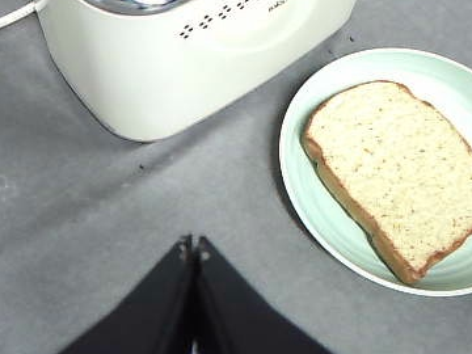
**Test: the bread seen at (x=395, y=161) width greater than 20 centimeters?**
no

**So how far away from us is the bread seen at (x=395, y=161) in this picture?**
45.8 centimeters

